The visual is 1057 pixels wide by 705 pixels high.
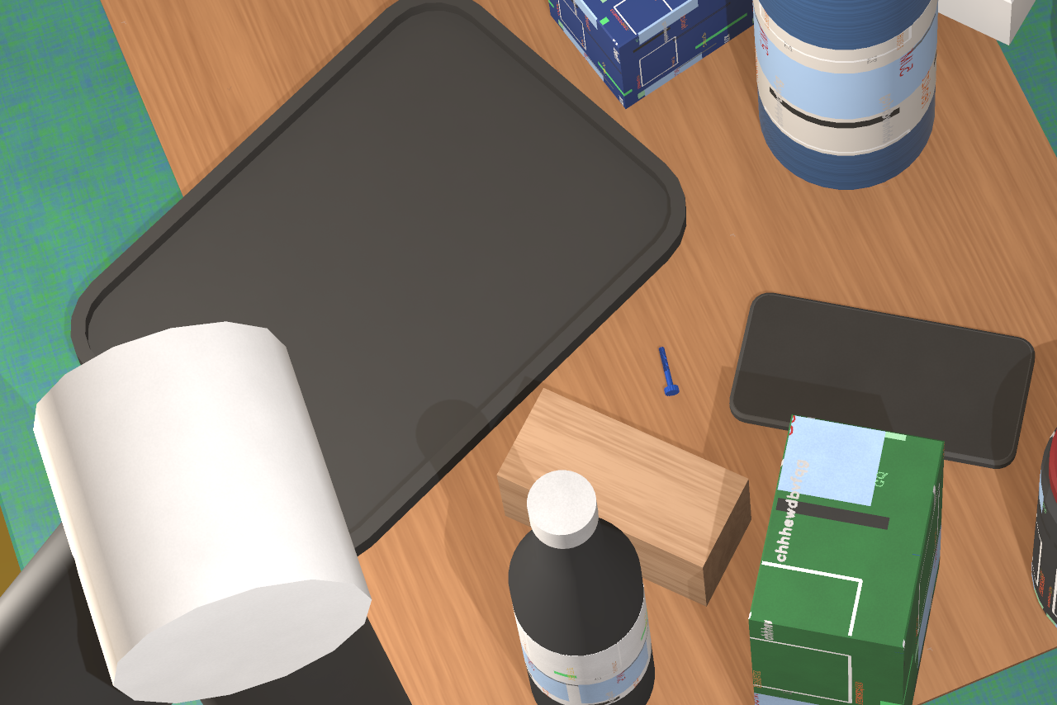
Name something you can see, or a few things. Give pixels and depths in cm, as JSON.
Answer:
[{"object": "box", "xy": [847, 566], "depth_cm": 199.3}, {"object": "block", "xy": [636, 491], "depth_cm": 212.8}]

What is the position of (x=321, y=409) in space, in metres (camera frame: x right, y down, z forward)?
(-0.101, 0.028, 2.212)

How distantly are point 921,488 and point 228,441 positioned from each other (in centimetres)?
62.1

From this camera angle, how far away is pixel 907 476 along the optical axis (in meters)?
2.007

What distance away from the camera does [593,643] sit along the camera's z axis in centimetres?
202.2

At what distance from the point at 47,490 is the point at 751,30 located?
0.423m

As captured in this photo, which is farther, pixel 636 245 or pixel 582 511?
pixel 636 245

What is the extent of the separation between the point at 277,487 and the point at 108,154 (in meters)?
0.858

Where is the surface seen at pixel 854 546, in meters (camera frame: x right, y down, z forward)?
(0.144, 0.086, 1.996)

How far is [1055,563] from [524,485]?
0.254m

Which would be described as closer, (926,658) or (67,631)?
(67,631)

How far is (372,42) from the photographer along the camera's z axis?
2.281 metres

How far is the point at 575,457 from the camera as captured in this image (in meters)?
2.137

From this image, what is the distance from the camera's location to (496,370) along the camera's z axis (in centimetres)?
221.3

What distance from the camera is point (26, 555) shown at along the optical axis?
219.9 centimetres

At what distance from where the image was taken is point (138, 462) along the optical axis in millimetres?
1444

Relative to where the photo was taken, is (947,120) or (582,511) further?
(947,120)

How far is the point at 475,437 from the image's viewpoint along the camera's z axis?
219.2 centimetres
